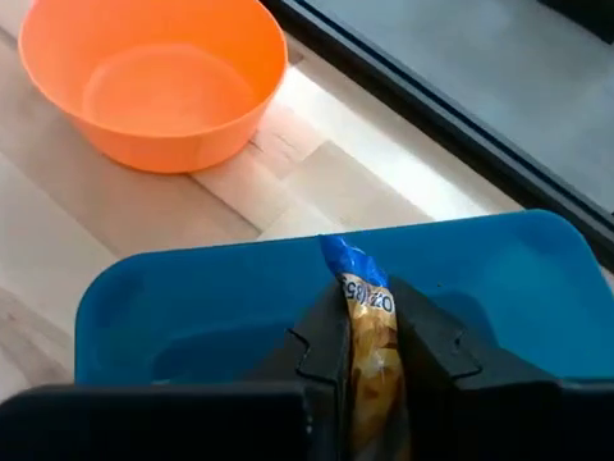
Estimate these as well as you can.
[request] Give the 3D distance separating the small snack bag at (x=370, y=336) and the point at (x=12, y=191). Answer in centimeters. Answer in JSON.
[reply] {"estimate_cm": 20.0}
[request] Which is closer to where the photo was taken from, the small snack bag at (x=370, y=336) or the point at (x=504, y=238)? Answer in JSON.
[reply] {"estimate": "small snack bag at (x=370, y=336)"}
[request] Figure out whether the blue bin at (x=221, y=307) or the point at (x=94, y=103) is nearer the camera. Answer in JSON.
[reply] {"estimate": "blue bin at (x=221, y=307)"}
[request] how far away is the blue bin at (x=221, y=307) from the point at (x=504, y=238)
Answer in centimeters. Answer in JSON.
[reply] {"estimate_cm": 11.4}
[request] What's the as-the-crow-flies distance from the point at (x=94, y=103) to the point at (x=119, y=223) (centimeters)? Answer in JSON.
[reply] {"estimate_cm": 7.5}
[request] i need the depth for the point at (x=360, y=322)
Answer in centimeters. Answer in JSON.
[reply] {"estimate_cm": 8.1}
